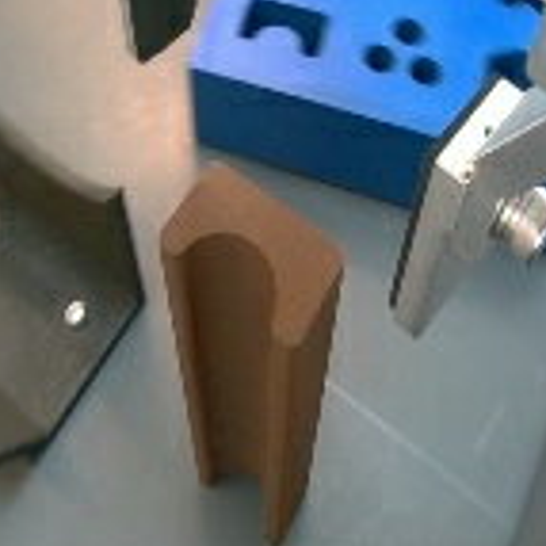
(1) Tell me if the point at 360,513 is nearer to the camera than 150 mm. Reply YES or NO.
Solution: NO
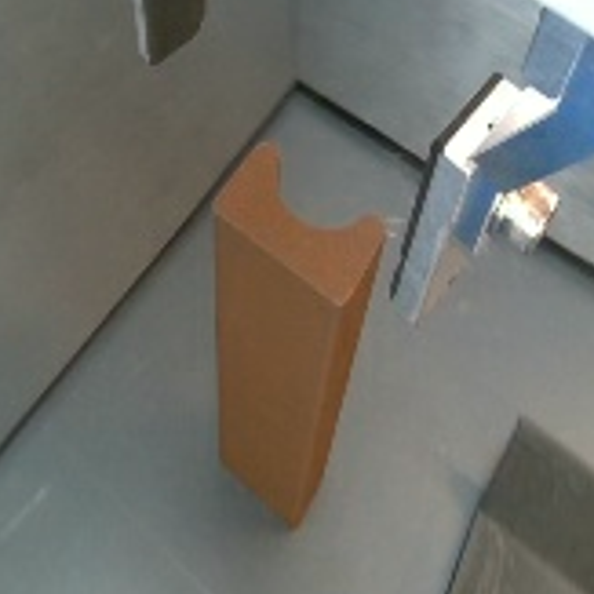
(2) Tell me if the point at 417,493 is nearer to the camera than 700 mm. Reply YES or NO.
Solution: YES
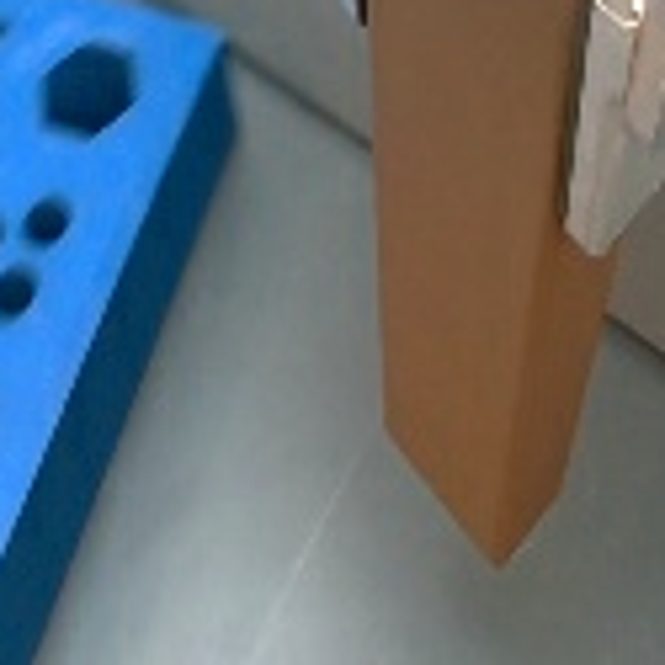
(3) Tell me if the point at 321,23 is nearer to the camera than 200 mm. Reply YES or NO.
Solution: NO
